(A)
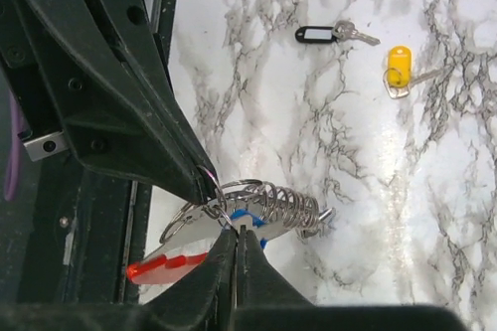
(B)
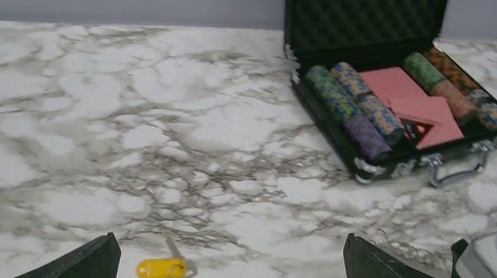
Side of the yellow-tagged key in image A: right.
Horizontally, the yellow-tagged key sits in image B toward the left.
